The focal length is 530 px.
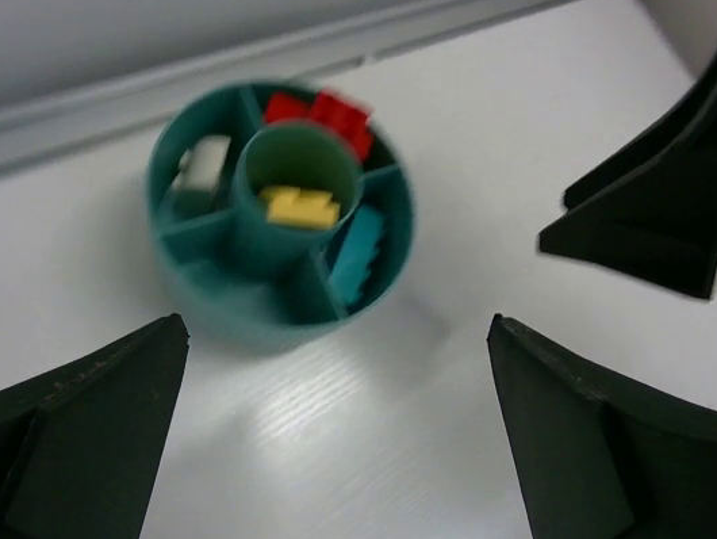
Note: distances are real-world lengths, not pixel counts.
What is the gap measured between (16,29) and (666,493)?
15.91 inches

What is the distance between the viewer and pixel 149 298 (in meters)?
0.34

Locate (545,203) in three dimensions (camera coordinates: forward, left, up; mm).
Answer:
(474, -168, 59)

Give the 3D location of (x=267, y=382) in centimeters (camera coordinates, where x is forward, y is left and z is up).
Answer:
(34.5, 5.9, -7.3)

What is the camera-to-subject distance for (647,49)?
0.60 meters

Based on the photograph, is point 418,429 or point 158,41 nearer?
point 418,429

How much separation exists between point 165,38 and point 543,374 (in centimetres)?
40.1

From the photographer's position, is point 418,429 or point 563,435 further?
point 418,429

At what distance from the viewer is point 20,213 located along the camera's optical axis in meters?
0.33

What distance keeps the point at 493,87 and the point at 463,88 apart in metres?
0.03

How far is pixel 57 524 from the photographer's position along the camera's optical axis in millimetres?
87

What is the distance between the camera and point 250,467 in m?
0.33

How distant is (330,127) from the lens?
29.6 centimetres

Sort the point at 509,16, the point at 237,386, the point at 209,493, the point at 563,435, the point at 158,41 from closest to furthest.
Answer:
the point at 563,435
the point at 209,493
the point at 237,386
the point at 158,41
the point at 509,16

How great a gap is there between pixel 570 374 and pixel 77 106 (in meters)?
0.40

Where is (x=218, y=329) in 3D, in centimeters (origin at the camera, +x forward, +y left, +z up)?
(34.4, 9.1, -3.9)

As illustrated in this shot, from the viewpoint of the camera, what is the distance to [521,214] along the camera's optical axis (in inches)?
18.12

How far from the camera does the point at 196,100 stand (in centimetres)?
28.8

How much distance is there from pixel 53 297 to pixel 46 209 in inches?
2.29

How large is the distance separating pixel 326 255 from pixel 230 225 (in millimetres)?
69

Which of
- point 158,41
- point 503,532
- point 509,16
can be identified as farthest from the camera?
point 509,16

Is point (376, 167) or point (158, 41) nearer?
point (376, 167)

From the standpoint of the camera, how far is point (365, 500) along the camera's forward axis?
34.3cm
